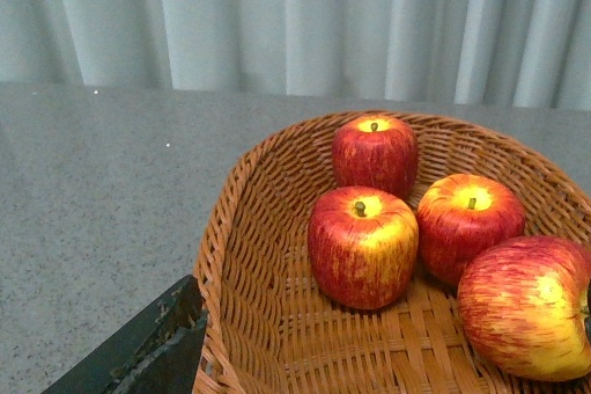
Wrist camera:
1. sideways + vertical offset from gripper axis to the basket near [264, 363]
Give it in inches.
The gripper should go 1.9 in to the left and 4.9 in down.
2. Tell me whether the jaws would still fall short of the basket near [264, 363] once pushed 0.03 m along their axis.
Yep.
